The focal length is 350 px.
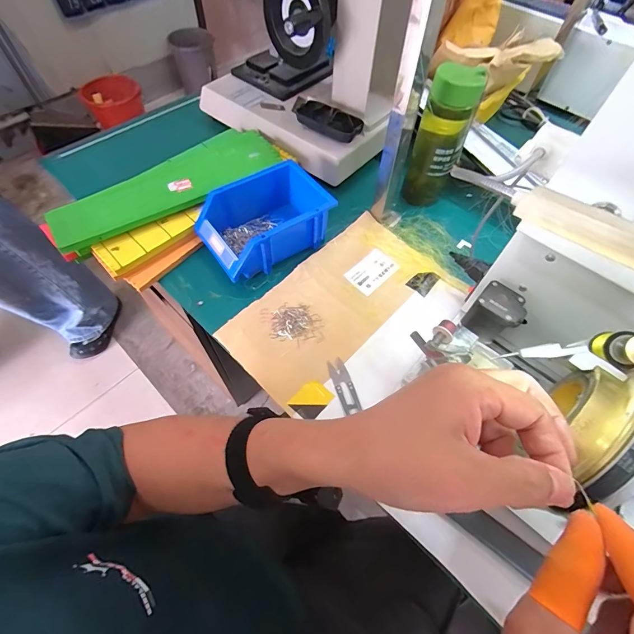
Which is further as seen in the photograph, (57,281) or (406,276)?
(57,281)

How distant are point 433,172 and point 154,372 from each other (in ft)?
3.829

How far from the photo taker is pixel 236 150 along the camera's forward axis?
1.980 feet

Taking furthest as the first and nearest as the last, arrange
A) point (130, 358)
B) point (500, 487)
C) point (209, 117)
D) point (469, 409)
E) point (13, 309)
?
point (130, 358), point (13, 309), point (209, 117), point (469, 409), point (500, 487)

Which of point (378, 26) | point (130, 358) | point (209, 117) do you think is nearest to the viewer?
point (378, 26)

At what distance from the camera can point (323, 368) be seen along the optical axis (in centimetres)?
44.8

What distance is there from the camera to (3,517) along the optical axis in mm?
212

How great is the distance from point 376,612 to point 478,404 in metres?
0.422

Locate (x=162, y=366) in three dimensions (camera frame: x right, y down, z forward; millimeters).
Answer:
(-576, 183, 1304)

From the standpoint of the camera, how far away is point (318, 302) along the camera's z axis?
49.8 cm

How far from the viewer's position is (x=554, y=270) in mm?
357

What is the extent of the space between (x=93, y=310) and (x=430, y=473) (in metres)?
1.331

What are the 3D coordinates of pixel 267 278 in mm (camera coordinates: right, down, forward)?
(-74, -57, 519)

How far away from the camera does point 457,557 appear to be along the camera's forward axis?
0.341 m

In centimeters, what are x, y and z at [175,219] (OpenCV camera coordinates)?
(-22.0, -15.1, 54.2)

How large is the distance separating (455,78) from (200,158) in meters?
0.402

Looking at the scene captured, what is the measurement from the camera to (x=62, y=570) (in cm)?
21.9

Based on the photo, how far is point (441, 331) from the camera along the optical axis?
31.7 cm

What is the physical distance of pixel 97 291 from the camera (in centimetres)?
118.7

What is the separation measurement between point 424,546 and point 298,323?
28.8 centimetres

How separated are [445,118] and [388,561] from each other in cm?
65.2

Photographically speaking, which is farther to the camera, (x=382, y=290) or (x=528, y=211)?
(x=382, y=290)

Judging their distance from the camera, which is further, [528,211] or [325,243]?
[325,243]
